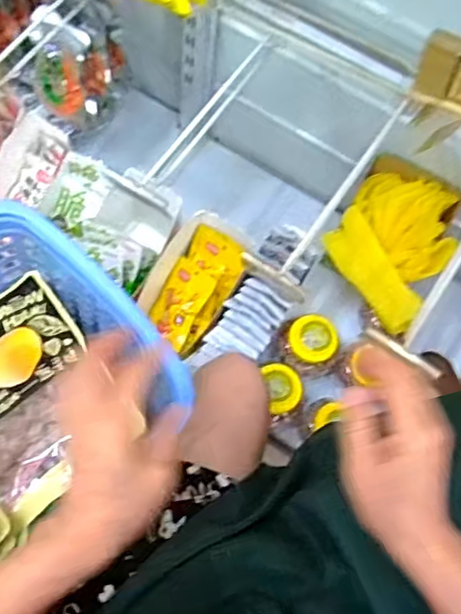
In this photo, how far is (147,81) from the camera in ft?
3.810

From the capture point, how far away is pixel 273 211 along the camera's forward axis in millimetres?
1148

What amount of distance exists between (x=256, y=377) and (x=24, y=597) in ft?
1.212

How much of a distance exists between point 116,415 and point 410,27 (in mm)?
607

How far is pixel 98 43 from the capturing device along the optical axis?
0.802m

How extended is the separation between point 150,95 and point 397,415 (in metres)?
0.918

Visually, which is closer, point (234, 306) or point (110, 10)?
point (110, 10)

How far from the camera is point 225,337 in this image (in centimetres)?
91.6

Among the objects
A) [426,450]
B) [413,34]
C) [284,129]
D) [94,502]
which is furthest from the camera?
[284,129]

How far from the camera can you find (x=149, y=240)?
3.667 feet

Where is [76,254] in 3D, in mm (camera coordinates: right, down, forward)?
(-145, -49, 556)

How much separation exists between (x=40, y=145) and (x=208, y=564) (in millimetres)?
760

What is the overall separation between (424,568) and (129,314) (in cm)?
30.7

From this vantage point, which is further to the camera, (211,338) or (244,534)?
(211,338)

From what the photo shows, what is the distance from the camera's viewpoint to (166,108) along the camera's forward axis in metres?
1.145

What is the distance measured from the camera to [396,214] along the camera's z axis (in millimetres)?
944

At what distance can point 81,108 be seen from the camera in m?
0.860

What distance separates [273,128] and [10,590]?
0.916 metres

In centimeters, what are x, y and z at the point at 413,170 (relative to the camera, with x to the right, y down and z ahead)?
(27.8, -20.8, 96.7)

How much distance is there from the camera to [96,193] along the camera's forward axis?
0.959m

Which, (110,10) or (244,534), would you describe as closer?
(244,534)

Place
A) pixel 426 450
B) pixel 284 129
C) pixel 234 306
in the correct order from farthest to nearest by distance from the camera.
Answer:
1. pixel 284 129
2. pixel 234 306
3. pixel 426 450

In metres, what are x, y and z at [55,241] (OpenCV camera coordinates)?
(-0.166, -0.061, 0.555)
